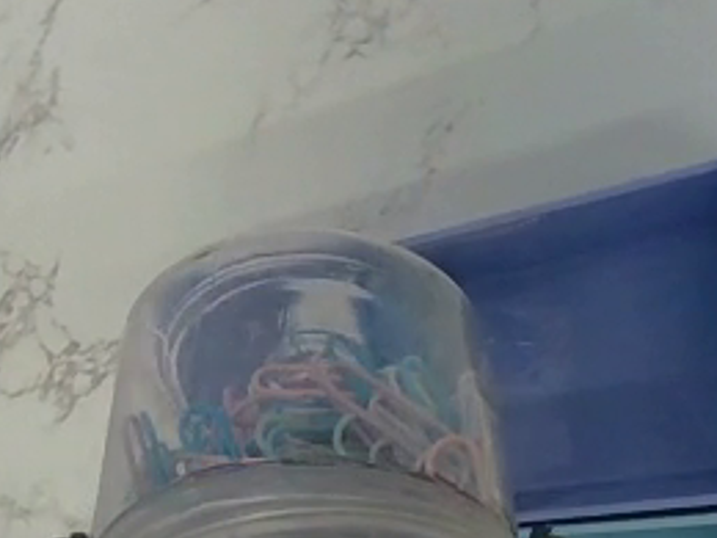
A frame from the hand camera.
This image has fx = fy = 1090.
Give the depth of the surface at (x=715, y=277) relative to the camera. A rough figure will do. About 30 cm.
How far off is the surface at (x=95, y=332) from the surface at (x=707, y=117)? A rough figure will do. About 24 cm.
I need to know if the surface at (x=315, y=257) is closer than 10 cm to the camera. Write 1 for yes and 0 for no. 0
